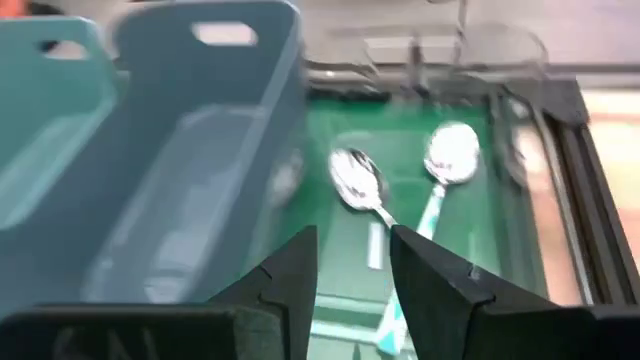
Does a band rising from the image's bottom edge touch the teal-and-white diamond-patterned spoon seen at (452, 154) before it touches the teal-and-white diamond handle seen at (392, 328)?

no

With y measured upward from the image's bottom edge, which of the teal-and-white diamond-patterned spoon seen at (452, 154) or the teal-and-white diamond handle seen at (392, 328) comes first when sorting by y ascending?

the teal-and-white diamond handle

